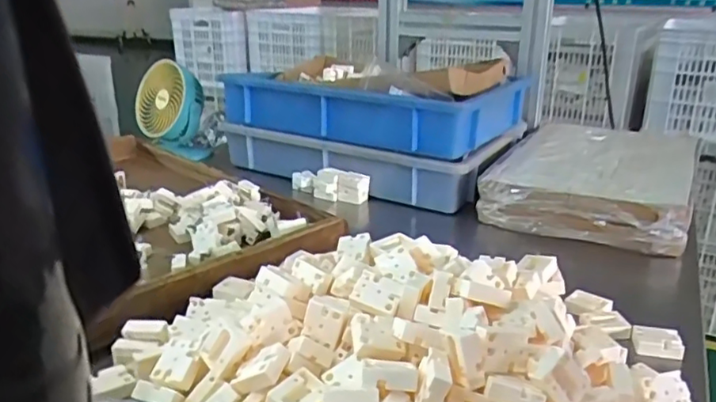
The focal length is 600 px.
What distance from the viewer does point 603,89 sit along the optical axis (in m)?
1.623

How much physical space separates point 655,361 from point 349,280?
269 mm

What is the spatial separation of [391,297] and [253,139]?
0.585m

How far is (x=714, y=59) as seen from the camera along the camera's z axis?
1439mm

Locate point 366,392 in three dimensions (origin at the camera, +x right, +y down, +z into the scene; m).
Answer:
(0.005, 0.119, 0.370)

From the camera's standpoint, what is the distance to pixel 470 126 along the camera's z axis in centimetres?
77.2

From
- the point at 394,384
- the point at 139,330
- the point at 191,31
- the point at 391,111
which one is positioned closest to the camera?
the point at 394,384

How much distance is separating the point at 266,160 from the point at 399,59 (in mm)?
362

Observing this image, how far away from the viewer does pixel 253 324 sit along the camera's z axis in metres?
0.429

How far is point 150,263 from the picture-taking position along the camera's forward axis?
622mm

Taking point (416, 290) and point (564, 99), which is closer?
point (416, 290)

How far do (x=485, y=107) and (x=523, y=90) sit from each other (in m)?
0.157

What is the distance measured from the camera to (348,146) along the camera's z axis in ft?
2.828

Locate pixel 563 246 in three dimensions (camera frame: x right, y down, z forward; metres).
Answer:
(0.245, 0.054, 0.713)

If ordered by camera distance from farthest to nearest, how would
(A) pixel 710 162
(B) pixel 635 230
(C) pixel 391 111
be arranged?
(A) pixel 710 162 > (C) pixel 391 111 > (B) pixel 635 230

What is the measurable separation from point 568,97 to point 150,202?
4.257ft

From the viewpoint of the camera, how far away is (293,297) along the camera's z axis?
466 millimetres

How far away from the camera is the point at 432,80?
0.743 meters

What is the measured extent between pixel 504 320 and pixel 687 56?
1398 mm

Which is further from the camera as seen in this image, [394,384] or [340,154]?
[340,154]

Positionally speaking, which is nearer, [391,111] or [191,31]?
[391,111]

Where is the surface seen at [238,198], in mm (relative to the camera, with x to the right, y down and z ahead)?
(-156, -4, 784)

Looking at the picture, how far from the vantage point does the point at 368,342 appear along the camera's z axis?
407mm
